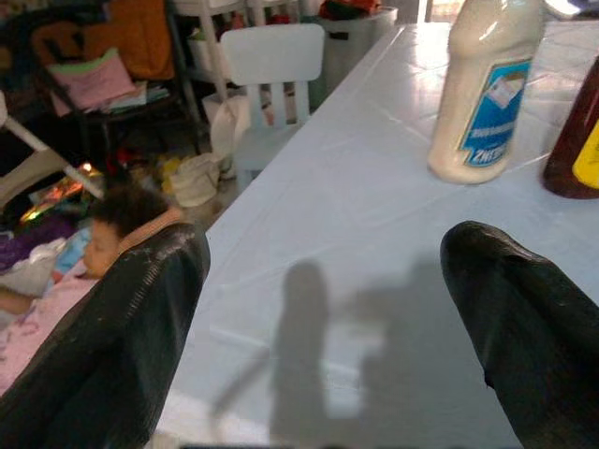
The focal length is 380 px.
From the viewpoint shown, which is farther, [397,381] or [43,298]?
[43,298]

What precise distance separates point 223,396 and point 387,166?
0.208m

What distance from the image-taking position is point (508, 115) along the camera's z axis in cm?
23.9

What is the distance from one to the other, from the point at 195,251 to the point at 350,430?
99 millimetres

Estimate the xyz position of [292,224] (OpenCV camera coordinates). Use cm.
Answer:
(-0.7, 0.0, 24.9)

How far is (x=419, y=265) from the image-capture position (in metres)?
0.209

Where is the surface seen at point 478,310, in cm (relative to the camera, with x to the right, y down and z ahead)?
(3.9, 1.9, 8.4)

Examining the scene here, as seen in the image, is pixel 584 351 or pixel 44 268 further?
pixel 44 268

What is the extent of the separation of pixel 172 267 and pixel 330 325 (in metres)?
0.119

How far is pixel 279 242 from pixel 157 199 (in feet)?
2.370

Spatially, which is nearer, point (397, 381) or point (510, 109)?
point (397, 381)

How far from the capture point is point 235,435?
0.149 metres

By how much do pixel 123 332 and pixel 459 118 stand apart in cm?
23.5

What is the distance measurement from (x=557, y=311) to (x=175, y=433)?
0.517 feet

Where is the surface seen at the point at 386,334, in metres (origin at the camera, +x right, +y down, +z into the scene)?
(0.038, 0.052, 0.176)

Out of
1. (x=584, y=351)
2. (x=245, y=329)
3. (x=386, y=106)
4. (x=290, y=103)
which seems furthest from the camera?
(x=290, y=103)

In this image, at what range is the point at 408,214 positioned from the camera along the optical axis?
247mm

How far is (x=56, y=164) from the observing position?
1.212 meters

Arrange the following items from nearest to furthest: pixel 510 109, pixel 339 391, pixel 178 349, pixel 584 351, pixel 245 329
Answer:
pixel 584 351
pixel 178 349
pixel 339 391
pixel 245 329
pixel 510 109

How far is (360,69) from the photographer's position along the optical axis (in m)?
0.525

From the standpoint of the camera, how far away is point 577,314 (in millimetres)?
61

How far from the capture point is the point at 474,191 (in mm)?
260

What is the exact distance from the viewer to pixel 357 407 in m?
0.151
